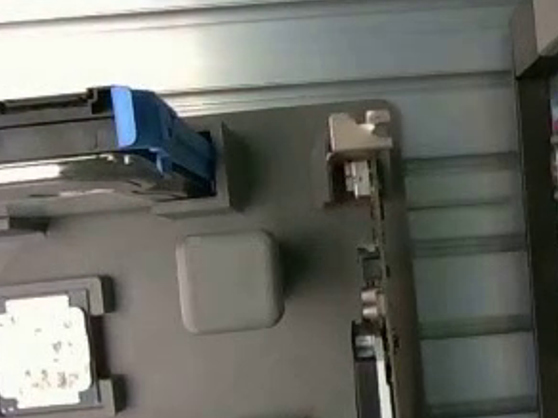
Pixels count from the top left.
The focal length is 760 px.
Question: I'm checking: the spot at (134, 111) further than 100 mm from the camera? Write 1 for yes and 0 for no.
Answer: 1

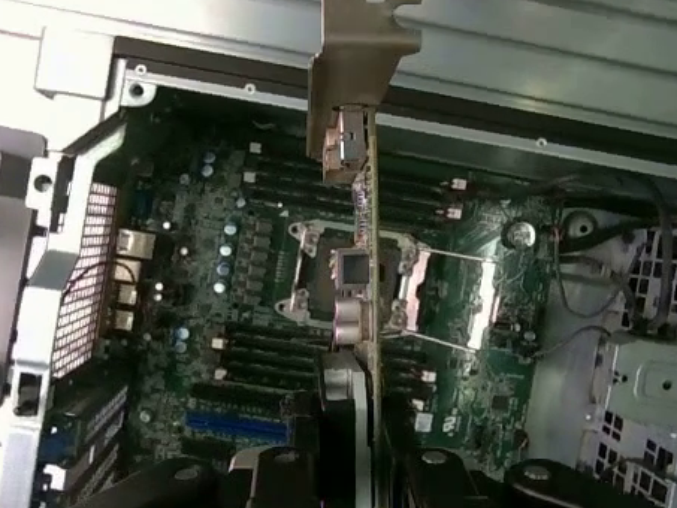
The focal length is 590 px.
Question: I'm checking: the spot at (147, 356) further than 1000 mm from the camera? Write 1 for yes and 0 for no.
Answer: 0

